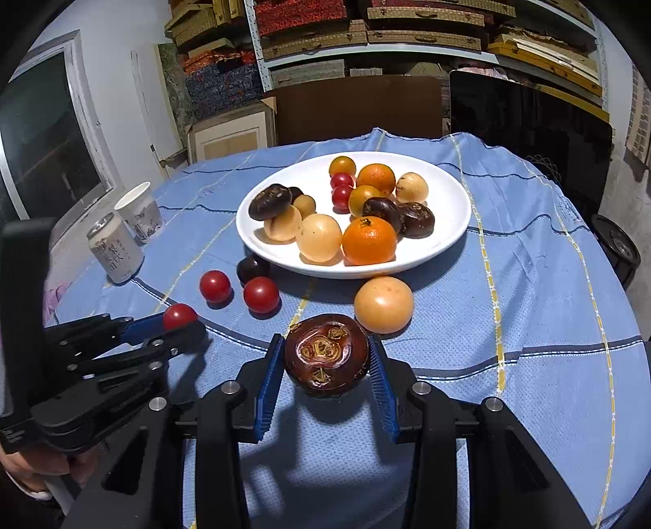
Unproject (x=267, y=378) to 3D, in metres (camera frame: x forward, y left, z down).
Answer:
(0.086, 0.022, 0.038)

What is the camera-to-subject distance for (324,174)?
0.34m

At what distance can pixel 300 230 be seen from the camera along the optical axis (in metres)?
0.21

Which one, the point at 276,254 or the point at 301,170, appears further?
the point at 301,170

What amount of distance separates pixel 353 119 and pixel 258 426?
4.191 feet

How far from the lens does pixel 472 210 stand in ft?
0.86

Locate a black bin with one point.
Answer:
(616, 248)

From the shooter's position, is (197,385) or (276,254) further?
(276,254)

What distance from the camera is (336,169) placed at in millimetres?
314

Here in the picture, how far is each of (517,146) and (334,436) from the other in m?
1.27

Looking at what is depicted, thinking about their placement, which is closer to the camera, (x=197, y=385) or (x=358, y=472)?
(x=358, y=472)

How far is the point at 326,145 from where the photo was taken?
490 millimetres

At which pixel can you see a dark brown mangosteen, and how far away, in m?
(326, 353), 0.106 m

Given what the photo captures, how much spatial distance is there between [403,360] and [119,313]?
320 millimetres

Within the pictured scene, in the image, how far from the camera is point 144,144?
1.02 meters

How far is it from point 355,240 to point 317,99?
46.55 inches

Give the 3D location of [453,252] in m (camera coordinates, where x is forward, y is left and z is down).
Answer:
(0.222, -0.123, -0.025)

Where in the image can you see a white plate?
[447,203]

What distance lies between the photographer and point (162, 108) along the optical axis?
3.375 ft

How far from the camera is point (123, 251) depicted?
25.6 centimetres
